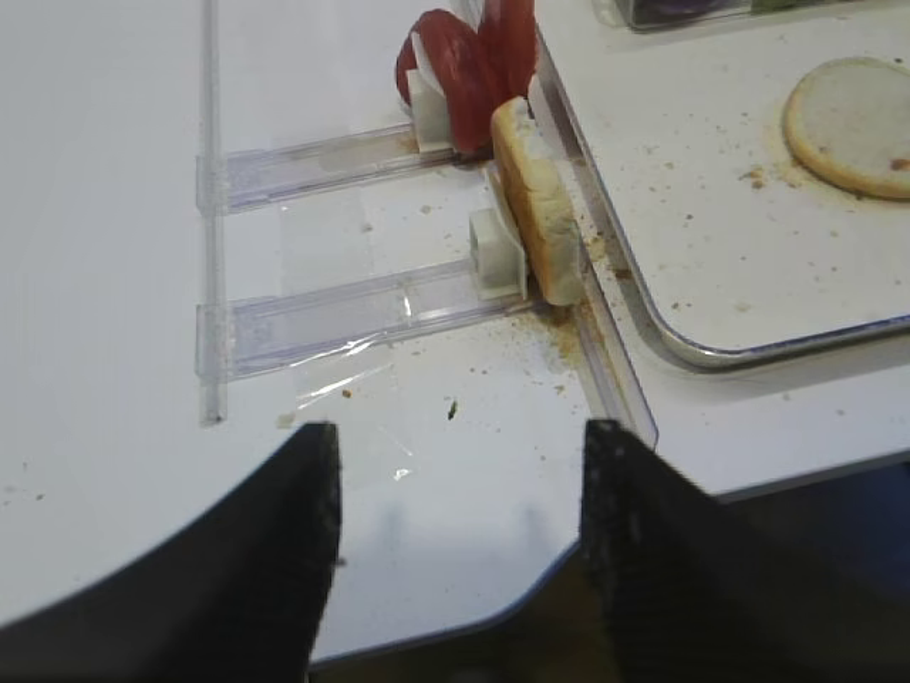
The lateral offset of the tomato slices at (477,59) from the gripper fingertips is 1.2 cm right.
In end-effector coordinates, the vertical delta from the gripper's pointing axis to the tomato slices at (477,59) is 5.9 cm up.
